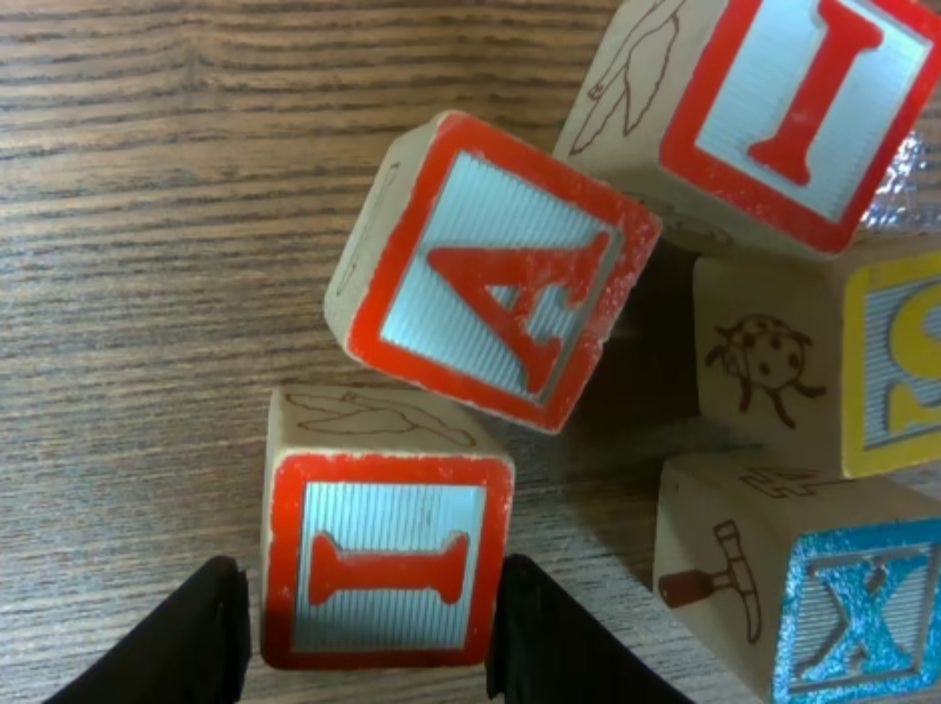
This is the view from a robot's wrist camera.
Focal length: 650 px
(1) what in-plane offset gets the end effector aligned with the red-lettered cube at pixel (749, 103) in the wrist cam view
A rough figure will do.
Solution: 44mm to the right and 66mm up
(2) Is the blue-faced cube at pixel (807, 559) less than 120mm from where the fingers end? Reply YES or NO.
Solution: YES
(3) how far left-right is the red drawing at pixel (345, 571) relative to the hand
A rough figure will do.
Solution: 3mm to the left
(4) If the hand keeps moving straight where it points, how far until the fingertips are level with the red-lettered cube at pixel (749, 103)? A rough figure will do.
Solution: 9mm
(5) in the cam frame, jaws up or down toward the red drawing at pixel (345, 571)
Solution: up
